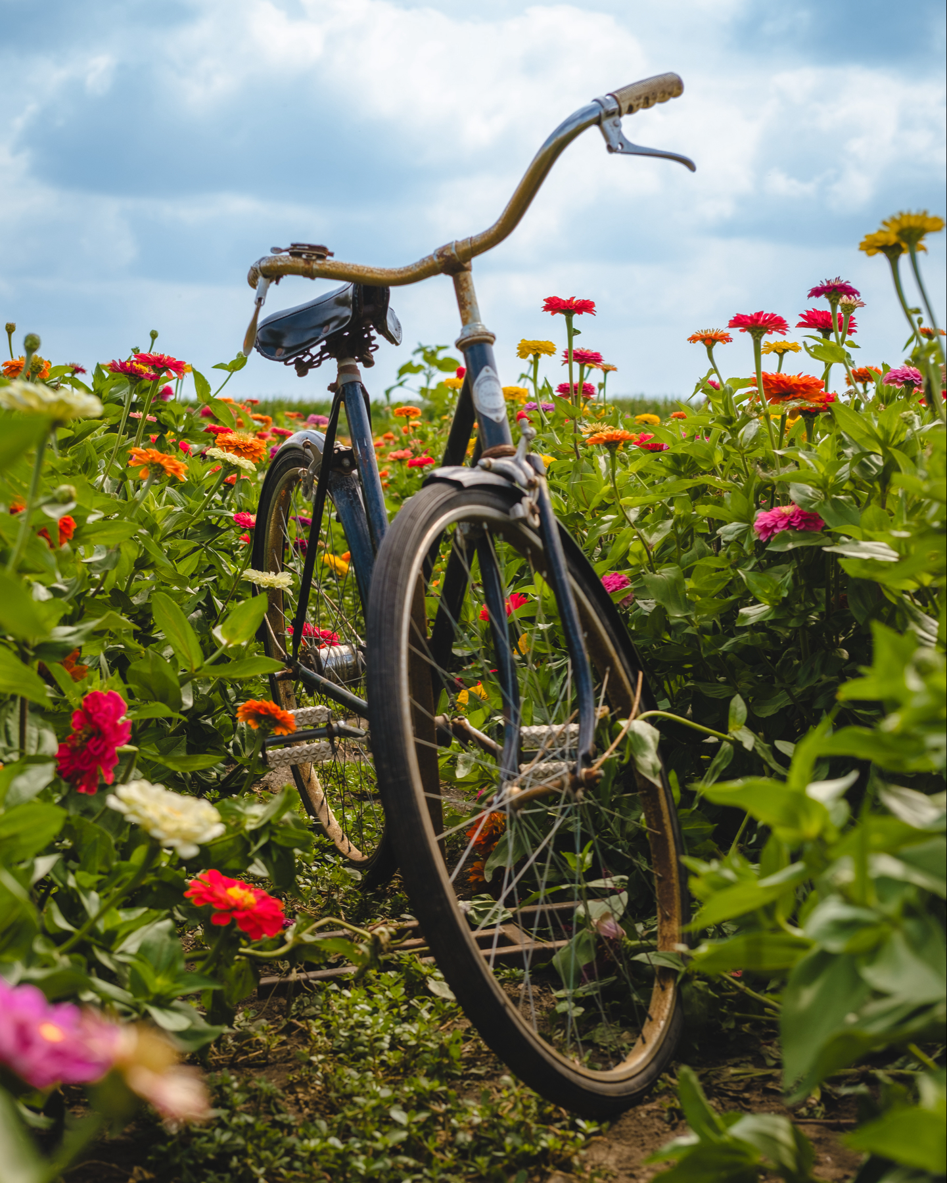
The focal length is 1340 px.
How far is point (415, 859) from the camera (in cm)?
118.5
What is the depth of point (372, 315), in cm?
171.3
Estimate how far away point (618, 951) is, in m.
1.531
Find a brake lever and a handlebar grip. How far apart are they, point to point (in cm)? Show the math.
Brake lever: at (625, 144), depth ≈ 134.1 cm
Handlebar grip: at (648, 92), depth ≈ 137.6 cm
Offset across the image ≈ 7.1 cm
Depth offset = 137.6 - 134.1 = 3.5 cm
Distance = √(offset across the image² + depth offset²) = √(7.1² + 3.5²) = 7.9 cm
